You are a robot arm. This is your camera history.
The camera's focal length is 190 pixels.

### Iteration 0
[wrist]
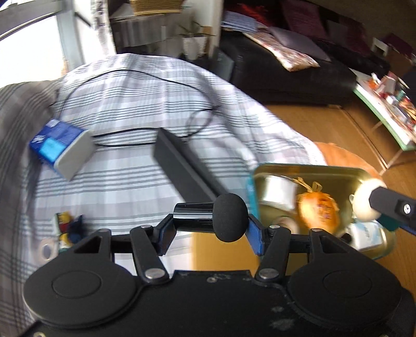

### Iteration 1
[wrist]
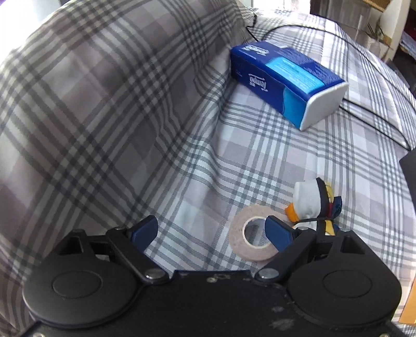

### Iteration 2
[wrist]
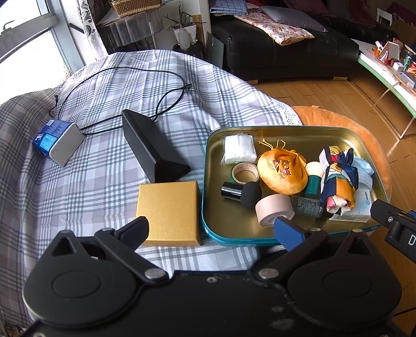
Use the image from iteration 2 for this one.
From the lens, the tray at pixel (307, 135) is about 329 mm away.
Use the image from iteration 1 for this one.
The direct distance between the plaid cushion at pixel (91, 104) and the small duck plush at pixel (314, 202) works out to 186 mm.
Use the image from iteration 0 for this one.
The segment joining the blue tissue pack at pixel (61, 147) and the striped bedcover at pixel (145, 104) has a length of 238 mm.
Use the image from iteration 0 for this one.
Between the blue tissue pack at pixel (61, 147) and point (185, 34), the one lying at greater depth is point (185, 34).
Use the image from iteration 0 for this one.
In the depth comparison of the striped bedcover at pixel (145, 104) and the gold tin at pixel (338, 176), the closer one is the gold tin.
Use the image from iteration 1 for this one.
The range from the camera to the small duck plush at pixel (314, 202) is 139 mm.
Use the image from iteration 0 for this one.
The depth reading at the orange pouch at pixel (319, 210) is 259 mm.
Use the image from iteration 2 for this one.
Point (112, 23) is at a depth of 607 mm.
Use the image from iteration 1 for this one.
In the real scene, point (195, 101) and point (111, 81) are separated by 121 mm, point to point.
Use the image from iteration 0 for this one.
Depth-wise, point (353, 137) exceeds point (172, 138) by 773 mm.
